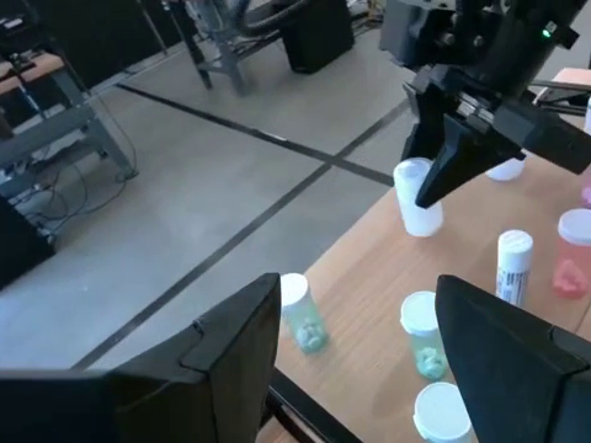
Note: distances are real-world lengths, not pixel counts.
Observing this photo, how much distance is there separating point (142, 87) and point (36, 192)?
5.708 feet

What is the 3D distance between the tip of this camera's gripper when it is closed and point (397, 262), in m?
0.224

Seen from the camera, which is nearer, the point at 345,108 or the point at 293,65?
the point at 345,108

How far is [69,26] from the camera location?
3.938 meters

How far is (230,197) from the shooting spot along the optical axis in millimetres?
2288

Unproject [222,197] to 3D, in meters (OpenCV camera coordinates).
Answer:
(-0.410, -0.135, 2.314)

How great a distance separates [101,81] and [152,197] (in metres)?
2.437

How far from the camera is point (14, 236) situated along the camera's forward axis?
7.318 feet

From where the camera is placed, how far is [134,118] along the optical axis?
3.628 meters

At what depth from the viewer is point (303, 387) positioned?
10.62 inches

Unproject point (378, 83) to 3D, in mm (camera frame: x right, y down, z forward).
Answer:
(598, -991, 2817)

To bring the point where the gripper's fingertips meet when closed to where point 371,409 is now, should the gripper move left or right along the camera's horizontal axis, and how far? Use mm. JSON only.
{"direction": "right", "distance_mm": 28}

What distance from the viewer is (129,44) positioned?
14.073 ft

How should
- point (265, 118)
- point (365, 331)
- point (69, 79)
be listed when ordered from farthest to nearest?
1. point (265, 118)
2. point (69, 79)
3. point (365, 331)

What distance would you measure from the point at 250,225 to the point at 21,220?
124.0cm

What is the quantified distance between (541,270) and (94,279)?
7.204 feet

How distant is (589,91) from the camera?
0.624 metres

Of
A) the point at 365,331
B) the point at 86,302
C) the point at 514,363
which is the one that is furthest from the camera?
the point at 86,302

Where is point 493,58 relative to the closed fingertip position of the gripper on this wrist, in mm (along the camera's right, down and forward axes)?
(105, -123, 132)

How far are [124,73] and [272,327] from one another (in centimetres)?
490.3

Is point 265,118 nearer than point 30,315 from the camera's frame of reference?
No

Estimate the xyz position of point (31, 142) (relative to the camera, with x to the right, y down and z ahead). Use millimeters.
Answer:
(-1419, -428, 2268)

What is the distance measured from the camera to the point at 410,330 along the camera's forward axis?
8.26 inches

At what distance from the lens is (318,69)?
3275 mm

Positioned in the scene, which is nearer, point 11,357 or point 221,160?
point 11,357

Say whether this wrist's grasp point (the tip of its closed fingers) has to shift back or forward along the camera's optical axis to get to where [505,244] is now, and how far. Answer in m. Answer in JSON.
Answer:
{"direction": "forward", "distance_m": 0.109}

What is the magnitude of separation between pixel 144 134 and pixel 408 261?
3337mm
